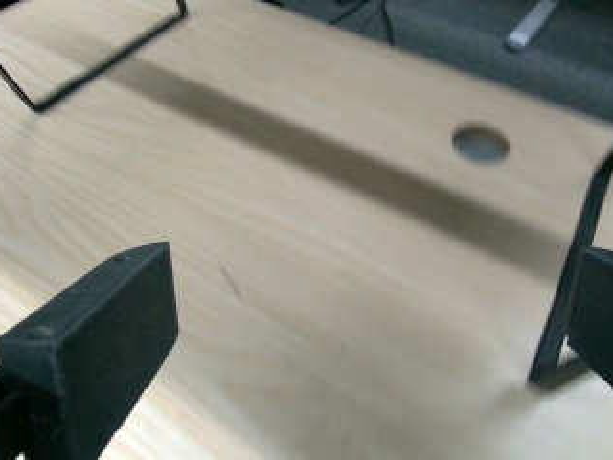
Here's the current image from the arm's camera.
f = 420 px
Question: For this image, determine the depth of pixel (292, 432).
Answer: 26.8 cm

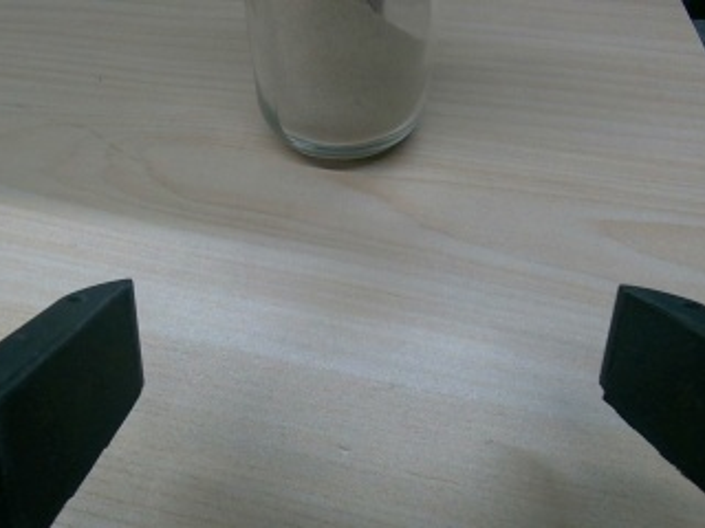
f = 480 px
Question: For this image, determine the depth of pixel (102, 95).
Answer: 24.9 cm

